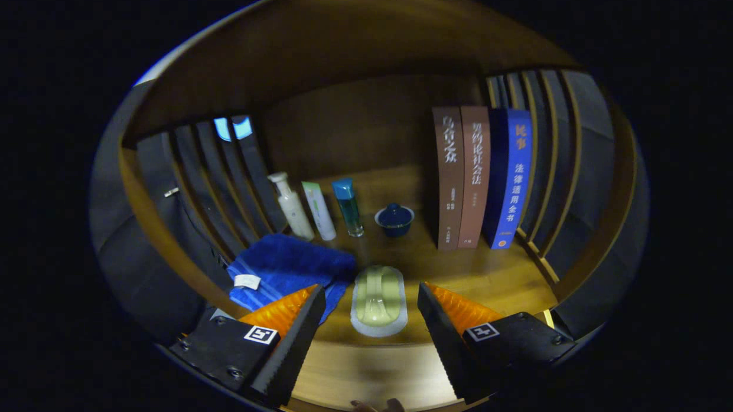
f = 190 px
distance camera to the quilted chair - Not in the image.
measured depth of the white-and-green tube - 371 millimeters.
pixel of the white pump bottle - (291, 205)
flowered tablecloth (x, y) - Not in frame.
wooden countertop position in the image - (491, 275)
